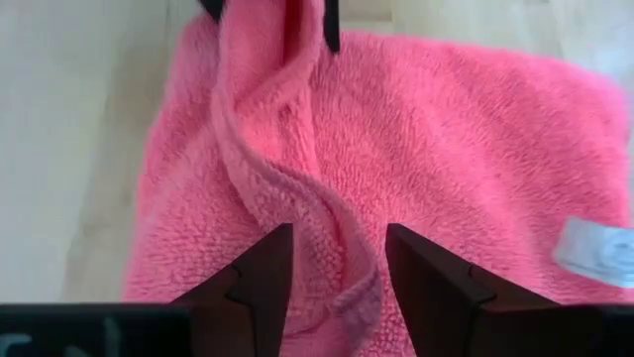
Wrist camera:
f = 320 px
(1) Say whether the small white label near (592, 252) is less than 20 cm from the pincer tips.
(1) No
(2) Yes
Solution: 2
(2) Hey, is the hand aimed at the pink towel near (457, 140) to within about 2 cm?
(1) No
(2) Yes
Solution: 1
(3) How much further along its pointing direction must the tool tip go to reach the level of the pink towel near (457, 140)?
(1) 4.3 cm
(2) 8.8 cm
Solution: 1
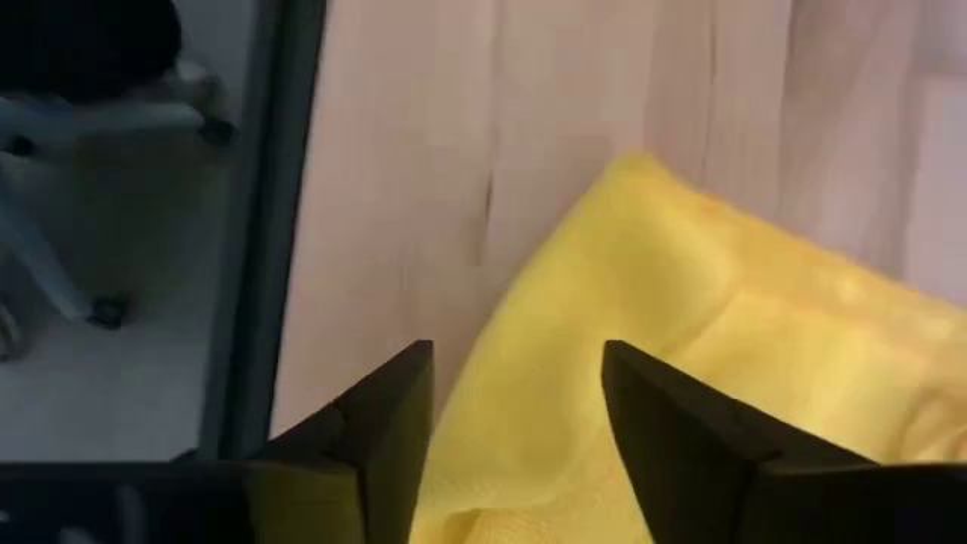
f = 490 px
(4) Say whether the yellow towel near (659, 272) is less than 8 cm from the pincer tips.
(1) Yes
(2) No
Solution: 1
